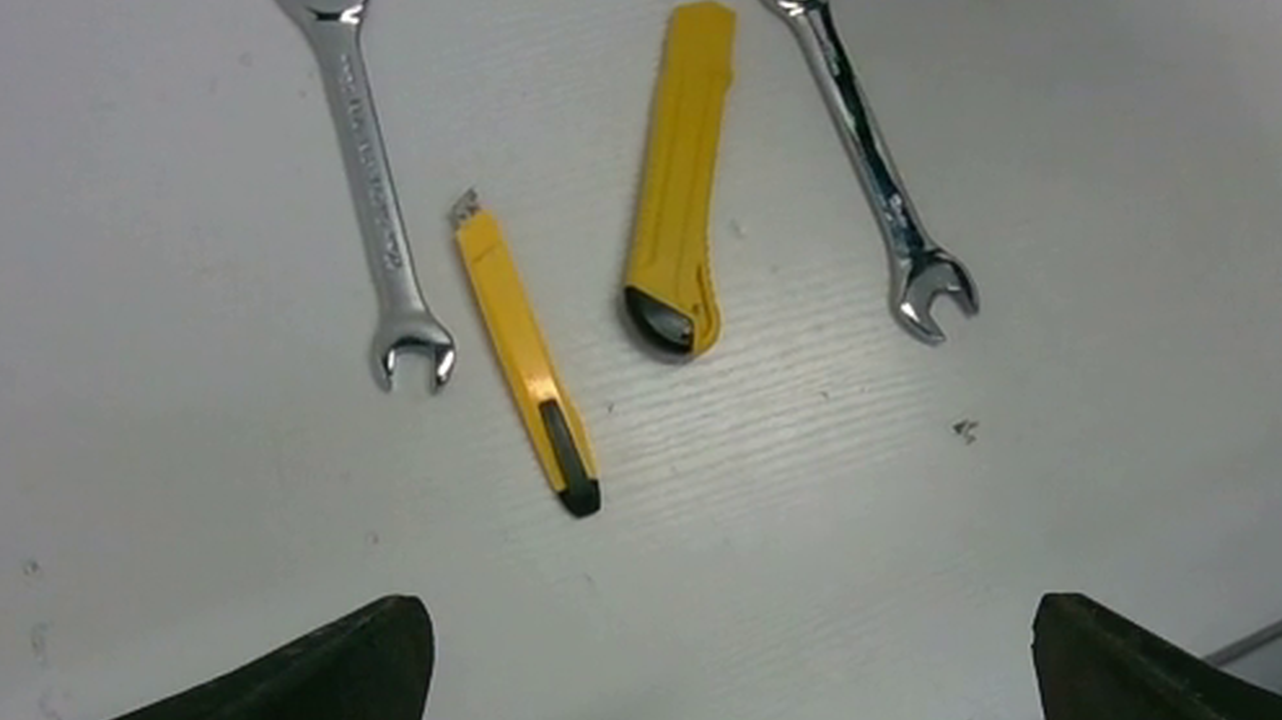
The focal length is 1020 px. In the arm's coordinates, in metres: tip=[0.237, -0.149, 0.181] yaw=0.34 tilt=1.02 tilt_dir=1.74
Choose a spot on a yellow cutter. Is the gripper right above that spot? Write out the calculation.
Yellow cutter: at (550, 418)
Where the gripper would land: (599, 615)
Offset right in the image: about -0.018 m
Offset up in the image: about 0.061 m
Image right, in the arm's axes = (cos(yaw), sin(yaw)) = (cos(0.34), sin(0.34)) = (0.943, 0.333)
Image up, in the arm's axes = (-sin(yaw), cos(yaw)) = (-0.333, 0.943)
Move = offset right * image right + offset up * image up = -0.018 * (0.943, 0.333) + 0.061 * (-0.333, 0.943) = (-0.037, 0.052) m
New position = tip + move = (0.237, -0.149) + (-0.037, 0.052) = (0.200, -0.097) m
Length of the move = sqrt((-0.037)^2 + 0.052^2) = 0.064 m
Lined up (within 0.02 m)? 0.064 >= 0.02, so no
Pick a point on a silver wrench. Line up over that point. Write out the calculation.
Silver wrench: at (327, 9)
Where the gripper would land: (599, 615)
Offset right in the image: about -0.089 m
Offset up in the image: about 0.189 m
Image right, in the arm's axes = (cos(yaw), sin(yaw)) = (cos(0.34), sin(0.34)) = (0.943, 0.333)
Image up, in the arm's axes = (-sin(yaw), cos(yaw)) = (-0.333, 0.943)
Move = offset right * image right + offset up * image up = -0.089 * (0.943, 0.333) + 0.189 * (-0.333, 0.943) = (-0.147, 0.149) m
New position = tip + move = (0.237, -0.149) + (-0.147, 0.149) = (0.090, 0.000) m
Length of the move = sqrt((-0.147)^2 + 0.149^2) = 0.209 m
Lined up before the move (within 0.02 m)? 0.209 >= 0.02, so no
